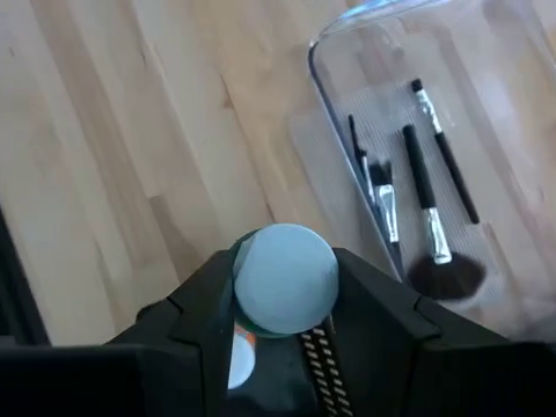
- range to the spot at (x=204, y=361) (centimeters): 6
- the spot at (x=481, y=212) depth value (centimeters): 34
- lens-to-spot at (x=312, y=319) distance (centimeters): 9
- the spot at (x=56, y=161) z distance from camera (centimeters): 27
